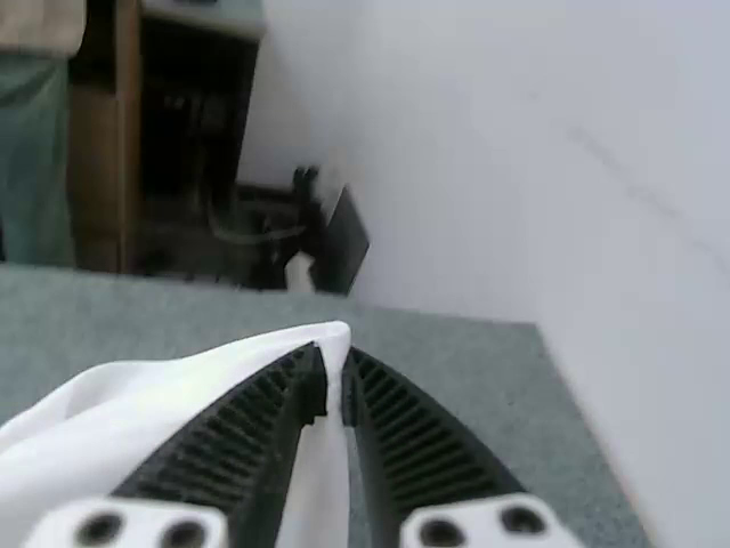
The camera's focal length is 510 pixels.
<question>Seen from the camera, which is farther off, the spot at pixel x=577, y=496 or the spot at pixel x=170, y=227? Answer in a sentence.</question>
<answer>As for the spot at pixel x=577, y=496 and the spot at pixel x=170, y=227, the farther away is the spot at pixel x=170, y=227.</answer>
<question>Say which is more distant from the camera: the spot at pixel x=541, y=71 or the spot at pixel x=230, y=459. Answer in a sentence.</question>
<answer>Between the spot at pixel x=541, y=71 and the spot at pixel x=230, y=459, the more distant from the lens is the spot at pixel x=541, y=71.</answer>
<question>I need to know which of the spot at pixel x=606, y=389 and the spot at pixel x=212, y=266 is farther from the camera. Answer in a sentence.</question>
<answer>In terms of distance to the camera, between the spot at pixel x=606, y=389 and the spot at pixel x=212, y=266 the larger belongs to the spot at pixel x=212, y=266.</answer>
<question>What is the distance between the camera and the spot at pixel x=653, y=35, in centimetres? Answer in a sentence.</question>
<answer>Along the camera's viewing axis, the spot at pixel x=653, y=35 is 54.5 cm out.</answer>
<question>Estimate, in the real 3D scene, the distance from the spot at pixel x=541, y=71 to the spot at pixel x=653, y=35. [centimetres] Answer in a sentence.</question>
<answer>Going straight from the spot at pixel x=541, y=71 to the spot at pixel x=653, y=35 covers 18.6 cm.</answer>
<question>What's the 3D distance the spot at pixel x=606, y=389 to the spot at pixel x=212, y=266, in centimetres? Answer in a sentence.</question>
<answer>Taking depth into account, the spot at pixel x=606, y=389 and the spot at pixel x=212, y=266 are 131.8 cm apart.</answer>
